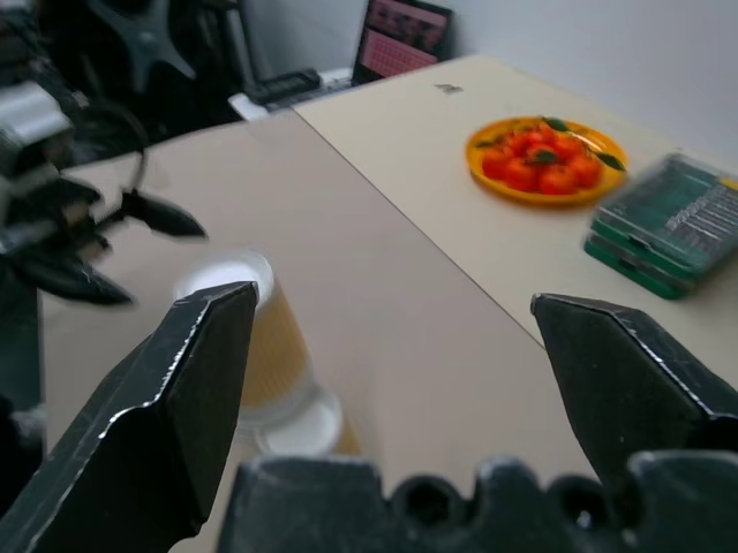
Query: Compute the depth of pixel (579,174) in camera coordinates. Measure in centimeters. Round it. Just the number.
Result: 52
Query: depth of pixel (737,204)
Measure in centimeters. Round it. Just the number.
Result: 43
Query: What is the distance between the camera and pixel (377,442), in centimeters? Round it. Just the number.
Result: 34
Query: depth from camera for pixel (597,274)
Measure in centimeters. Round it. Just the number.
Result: 45
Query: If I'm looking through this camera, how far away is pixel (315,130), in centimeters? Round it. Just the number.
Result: 70
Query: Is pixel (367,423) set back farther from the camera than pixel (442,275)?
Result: no
